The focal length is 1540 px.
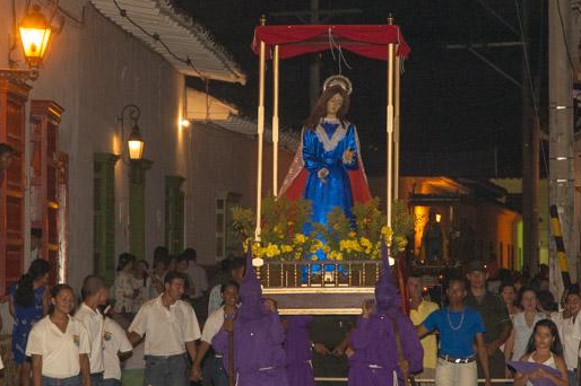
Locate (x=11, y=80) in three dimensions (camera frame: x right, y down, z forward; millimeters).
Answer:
(-3039, -1226, 17005)

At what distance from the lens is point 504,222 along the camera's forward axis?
3001 inches

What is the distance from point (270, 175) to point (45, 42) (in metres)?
25.4

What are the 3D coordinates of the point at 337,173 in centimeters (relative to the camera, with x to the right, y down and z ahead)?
(47, -20, 1558)

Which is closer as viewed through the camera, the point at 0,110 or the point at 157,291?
the point at 0,110

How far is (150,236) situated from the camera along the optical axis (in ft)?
88.9

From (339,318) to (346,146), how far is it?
1.83 m

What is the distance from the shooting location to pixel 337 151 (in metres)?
15.5

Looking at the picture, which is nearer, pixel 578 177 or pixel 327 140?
pixel 327 140

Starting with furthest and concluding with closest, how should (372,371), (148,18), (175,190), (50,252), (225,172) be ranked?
1. (225,172)
2. (175,190)
3. (148,18)
4. (50,252)
5. (372,371)

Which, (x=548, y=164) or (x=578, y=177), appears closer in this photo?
(x=548, y=164)

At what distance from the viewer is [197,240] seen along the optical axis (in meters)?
31.8

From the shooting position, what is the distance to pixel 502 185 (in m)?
78.6

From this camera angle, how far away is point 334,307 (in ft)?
46.9

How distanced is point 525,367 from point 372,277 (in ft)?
7.41

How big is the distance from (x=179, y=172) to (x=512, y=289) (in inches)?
542

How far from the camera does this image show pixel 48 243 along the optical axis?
64.2 ft

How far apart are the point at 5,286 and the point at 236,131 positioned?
1932cm

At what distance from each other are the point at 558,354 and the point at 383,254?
2.15m

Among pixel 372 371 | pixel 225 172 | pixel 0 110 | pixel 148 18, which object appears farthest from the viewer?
pixel 225 172

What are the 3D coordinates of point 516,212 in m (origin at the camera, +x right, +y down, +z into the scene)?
(11.40, 1.00, 77.78)

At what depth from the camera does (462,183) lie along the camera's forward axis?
6297 cm

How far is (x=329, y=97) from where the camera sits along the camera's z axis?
15.6 meters
